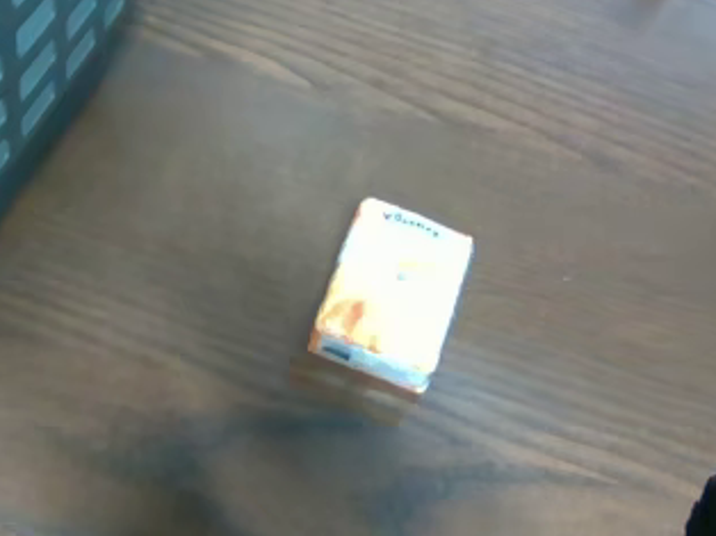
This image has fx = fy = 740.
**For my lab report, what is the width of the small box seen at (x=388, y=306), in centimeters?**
Looks like 5.3 cm.

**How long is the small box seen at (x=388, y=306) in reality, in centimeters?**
Approximately 8.0 cm.

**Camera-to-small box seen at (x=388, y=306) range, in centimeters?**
I'd estimate 30.6 cm.

